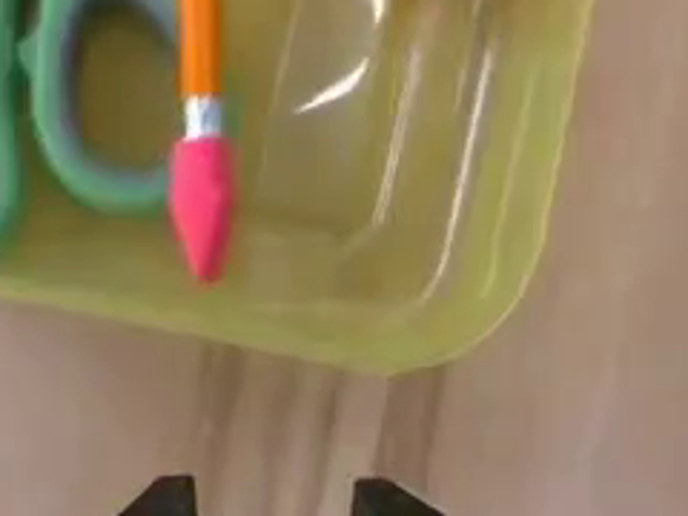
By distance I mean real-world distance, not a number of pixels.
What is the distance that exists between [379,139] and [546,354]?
2.19 inches

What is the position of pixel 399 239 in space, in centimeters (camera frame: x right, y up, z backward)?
(1.1, 0.3, -19.5)

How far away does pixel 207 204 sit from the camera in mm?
172

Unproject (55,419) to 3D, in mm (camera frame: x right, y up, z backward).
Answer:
(-60, -34, -186)

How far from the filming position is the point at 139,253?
183 mm

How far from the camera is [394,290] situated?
7.61 inches

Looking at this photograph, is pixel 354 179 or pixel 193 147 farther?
pixel 354 179

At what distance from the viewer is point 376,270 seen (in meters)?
0.193

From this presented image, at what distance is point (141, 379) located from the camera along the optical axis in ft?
0.618

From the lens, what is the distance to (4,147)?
17.2 centimetres

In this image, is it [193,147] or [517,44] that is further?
[517,44]

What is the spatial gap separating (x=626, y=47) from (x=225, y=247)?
9.2 cm

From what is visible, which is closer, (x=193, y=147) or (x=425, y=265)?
(x=193, y=147)

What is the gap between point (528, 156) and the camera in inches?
7.89

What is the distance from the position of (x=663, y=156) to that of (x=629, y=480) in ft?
0.219

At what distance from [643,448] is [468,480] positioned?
0.037 m

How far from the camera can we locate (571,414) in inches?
7.77
